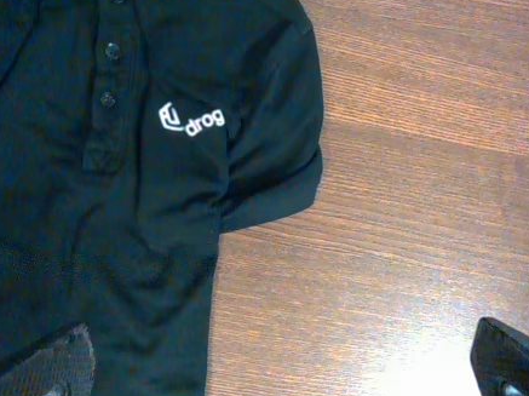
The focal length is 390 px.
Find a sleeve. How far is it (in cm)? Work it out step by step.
Pixel: (275, 156)
Opposite edges: (268, 220), (287, 27)
Apparent span = sqrt((287 - 268)^2 + (220 - 27)^2) = 194 px
True span ≈ 14.7 cm
Distance = focal length * true span / apparent span = 390 * 14.7 / 194 = 29.6 cm
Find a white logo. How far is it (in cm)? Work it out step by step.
Pixel: (213, 120)
Opposite edges: (160, 116), (223, 125)
Apparent span = sqrt((223 - 160)^2 + (125 - 116)^2) = 64 px
True span ≈ 4.7 cm
Distance = focal length * true span / apparent span = 390 * 4.7 / 64 = 28.6 cm
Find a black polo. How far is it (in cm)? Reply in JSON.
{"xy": [110, 103], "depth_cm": 28.7}
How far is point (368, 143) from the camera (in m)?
0.315
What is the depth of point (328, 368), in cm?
31.4
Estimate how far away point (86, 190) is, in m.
0.287
